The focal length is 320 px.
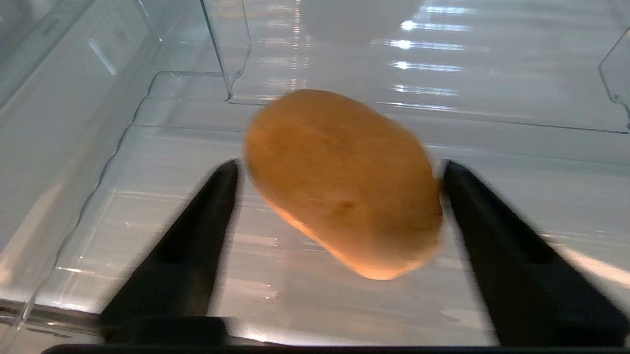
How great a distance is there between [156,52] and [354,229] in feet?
0.791

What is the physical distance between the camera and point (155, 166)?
0.217m

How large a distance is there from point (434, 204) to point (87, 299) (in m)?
0.197

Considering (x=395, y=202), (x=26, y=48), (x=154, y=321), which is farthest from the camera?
(x=26, y=48)

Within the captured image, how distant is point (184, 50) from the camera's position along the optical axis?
26.2cm

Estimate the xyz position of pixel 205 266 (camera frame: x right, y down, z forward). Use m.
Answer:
(-0.028, 0.023, 0.081)

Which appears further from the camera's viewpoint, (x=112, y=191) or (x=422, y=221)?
(x=112, y=191)

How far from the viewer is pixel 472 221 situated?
9.7cm

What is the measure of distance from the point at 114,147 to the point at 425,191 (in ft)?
0.698

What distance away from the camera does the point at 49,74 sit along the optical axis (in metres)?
0.191

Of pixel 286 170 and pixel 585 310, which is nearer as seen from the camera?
pixel 585 310

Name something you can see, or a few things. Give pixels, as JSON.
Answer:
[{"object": "lumpy tan potato", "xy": [342, 180]}]

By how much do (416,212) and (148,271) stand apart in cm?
8.3

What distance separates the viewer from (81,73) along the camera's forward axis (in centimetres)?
20.8

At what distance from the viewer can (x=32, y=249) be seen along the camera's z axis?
0.190 metres

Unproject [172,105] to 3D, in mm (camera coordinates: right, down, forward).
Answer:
(-109, -55, 239)

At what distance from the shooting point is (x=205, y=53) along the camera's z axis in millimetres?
260

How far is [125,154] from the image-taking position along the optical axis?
0.224 m
